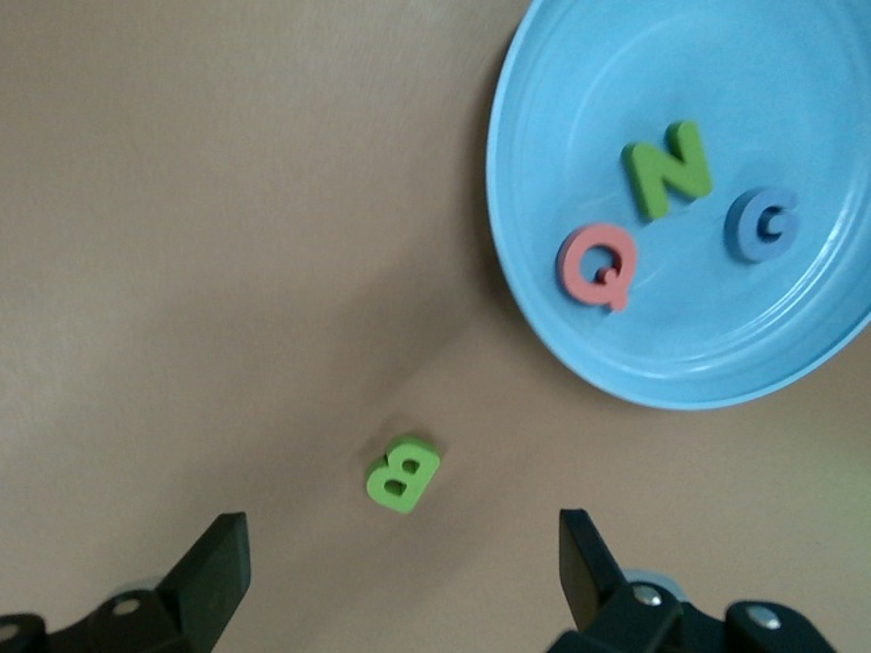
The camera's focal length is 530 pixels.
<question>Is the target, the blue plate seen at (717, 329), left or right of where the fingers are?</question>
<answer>Confirmed: right.</answer>
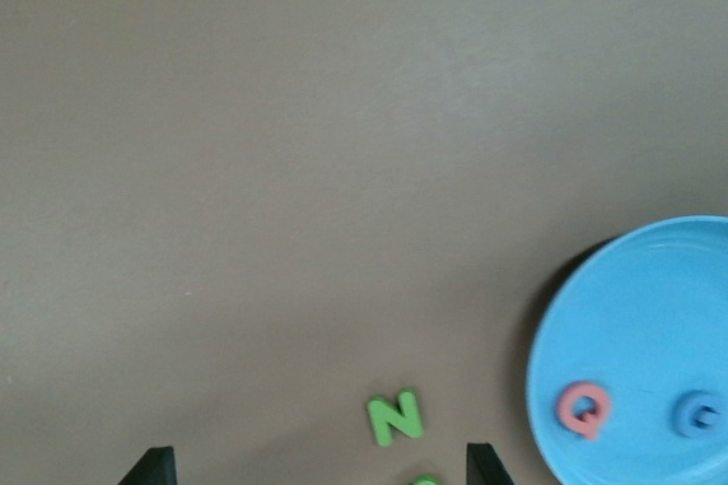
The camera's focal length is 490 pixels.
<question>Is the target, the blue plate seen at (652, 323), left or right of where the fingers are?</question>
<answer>Confirmed: right.</answer>
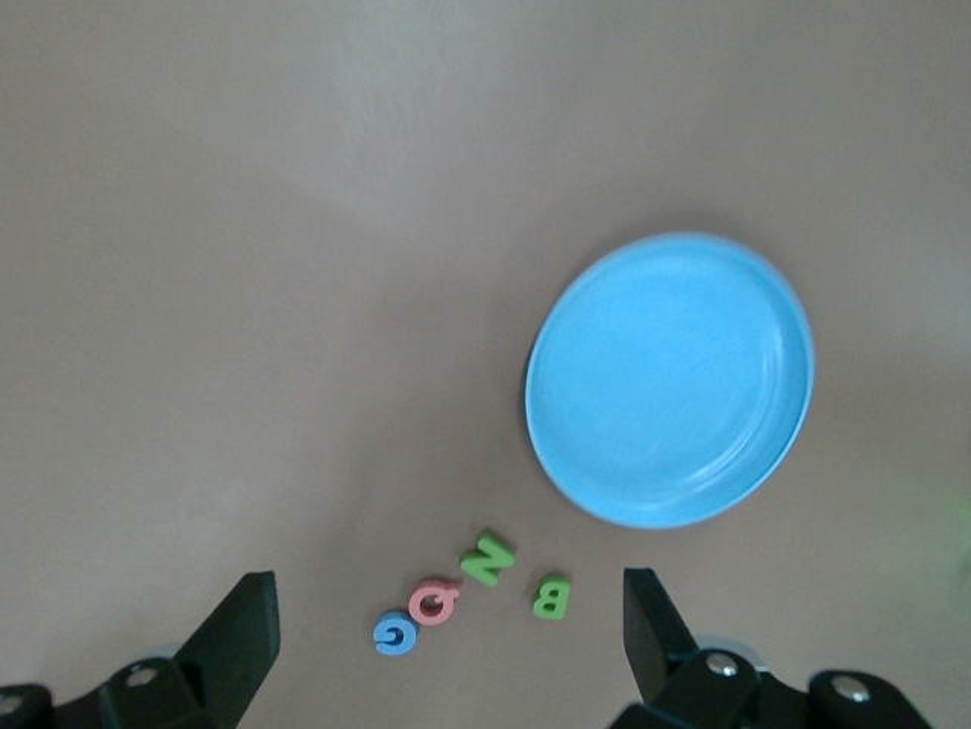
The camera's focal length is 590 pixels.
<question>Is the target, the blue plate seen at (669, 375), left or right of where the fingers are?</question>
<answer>Confirmed: right.</answer>
